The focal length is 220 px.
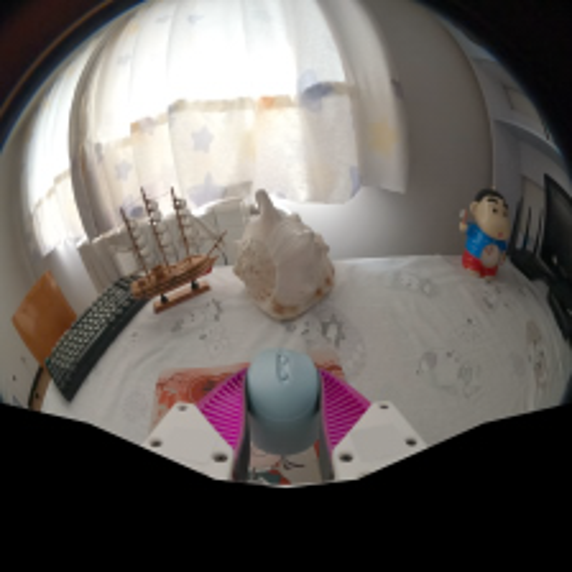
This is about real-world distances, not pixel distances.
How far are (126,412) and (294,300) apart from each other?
1.053ft

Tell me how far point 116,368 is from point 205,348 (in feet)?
0.576

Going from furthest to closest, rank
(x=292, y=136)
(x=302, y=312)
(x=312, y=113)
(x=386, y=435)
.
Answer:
1. (x=292, y=136)
2. (x=312, y=113)
3. (x=302, y=312)
4. (x=386, y=435)

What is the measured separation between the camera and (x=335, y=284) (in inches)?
16.80

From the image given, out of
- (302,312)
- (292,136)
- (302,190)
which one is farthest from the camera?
(302,190)

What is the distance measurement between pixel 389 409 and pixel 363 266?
16.22 inches

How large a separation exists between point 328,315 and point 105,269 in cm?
90.0

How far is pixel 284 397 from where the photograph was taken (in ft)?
0.359

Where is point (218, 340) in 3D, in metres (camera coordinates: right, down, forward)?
(-0.106, 0.087, 0.330)

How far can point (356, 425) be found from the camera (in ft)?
0.267

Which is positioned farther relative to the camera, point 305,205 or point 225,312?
point 305,205

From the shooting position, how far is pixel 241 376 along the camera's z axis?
131mm

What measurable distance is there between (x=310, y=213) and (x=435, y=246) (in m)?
0.485

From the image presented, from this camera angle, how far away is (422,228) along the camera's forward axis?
65.7 cm

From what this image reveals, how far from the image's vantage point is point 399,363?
0.266 meters

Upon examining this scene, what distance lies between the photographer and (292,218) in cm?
36.7

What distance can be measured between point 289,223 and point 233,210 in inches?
12.39

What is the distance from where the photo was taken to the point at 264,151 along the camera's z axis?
50.0cm

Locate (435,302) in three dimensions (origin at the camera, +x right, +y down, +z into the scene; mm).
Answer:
(280, 33, 352)

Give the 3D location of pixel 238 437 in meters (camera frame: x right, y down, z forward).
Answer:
(-0.019, 0.062, 0.074)

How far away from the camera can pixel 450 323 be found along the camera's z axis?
305 mm

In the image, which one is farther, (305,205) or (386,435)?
(305,205)

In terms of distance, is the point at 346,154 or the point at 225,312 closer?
the point at 225,312
